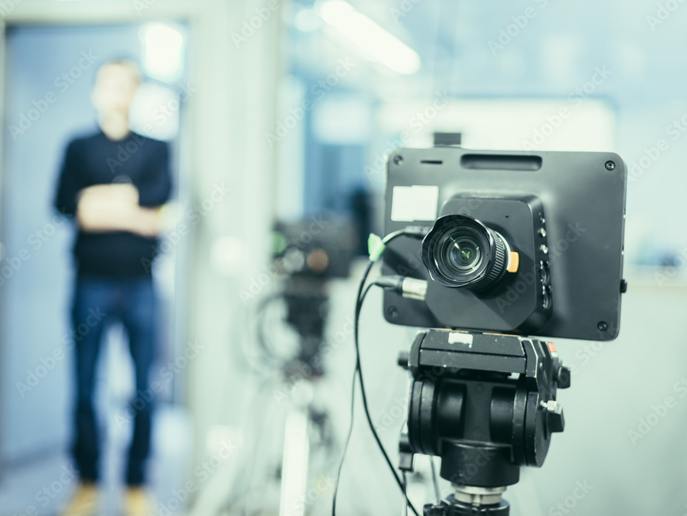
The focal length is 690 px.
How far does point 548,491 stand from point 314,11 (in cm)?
208

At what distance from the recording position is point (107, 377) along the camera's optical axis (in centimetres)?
393

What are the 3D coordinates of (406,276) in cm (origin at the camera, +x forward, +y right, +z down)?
(108, 10, 3)

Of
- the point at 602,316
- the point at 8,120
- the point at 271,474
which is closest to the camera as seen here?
the point at 602,316

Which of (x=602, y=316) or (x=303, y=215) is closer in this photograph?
(x=602, y=316)

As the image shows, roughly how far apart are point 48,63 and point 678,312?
2897mm

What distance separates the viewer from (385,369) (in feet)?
8.34

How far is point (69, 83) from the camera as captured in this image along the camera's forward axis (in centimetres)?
326

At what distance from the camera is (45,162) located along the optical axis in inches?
129

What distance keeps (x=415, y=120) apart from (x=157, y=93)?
198 centimetres

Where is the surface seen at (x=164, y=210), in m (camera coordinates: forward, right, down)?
(2.91, -0.76, -0.20)

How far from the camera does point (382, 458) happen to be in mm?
2517

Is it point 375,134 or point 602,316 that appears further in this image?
point 375,134

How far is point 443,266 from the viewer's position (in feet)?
3.13

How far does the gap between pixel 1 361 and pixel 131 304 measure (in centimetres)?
92

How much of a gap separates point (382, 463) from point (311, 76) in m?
1.60

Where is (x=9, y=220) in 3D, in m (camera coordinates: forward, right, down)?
(3.20, -1.54, -0.17)

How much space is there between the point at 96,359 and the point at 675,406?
7.10 feet

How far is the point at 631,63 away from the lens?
2.64 metres

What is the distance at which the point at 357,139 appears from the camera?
3.11 meters

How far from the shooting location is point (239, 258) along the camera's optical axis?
8.90ft

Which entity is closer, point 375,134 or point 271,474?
point 271,474

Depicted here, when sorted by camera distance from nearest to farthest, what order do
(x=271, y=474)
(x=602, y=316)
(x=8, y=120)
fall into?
1. (x=602, y=316)
2. (x=271, y=474)
3. (x=8, y=120)
